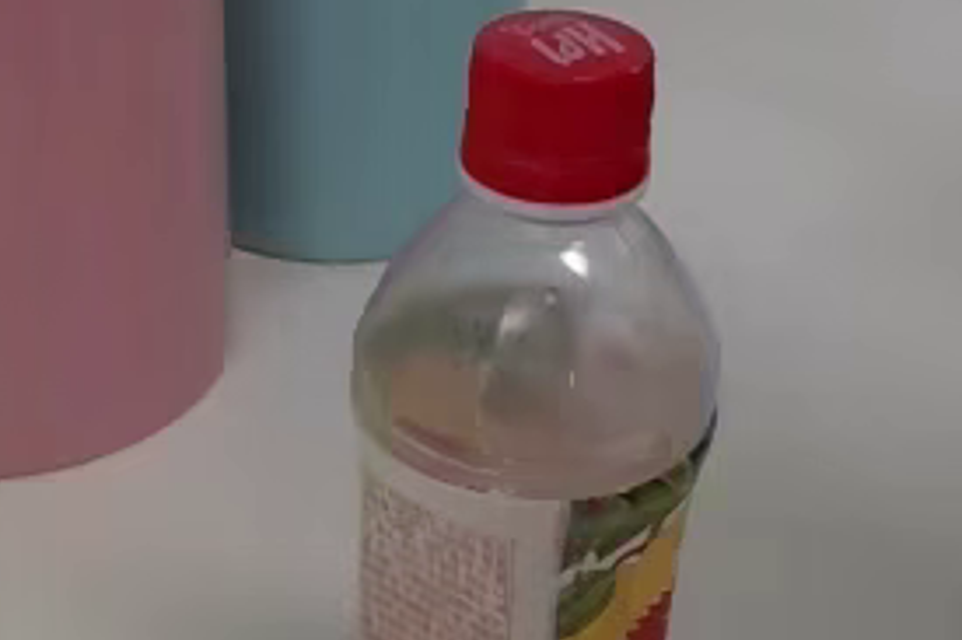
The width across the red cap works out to 2.9 cm.
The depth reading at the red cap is 21.3 cm.
